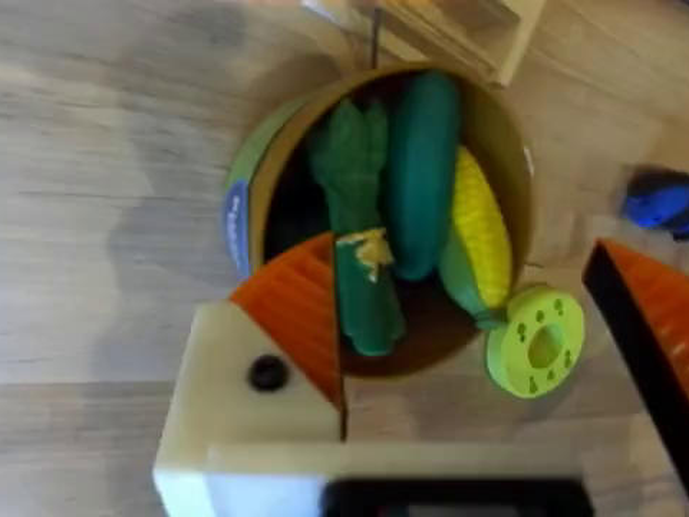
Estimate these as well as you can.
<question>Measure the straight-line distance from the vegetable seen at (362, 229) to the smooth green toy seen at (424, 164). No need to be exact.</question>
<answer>4 centimetres</answer>
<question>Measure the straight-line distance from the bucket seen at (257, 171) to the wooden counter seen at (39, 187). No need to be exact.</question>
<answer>11 centimetres</answer>
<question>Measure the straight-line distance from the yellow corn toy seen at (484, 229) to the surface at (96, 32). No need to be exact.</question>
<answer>20 centimetres</answer>
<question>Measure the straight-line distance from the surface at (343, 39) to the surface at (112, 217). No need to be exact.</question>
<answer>16 centimetres</answer>
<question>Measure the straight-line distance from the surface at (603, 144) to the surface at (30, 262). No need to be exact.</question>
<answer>40 centimetres</answer>
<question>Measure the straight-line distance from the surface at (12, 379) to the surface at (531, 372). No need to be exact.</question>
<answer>34 centimetres</answer>
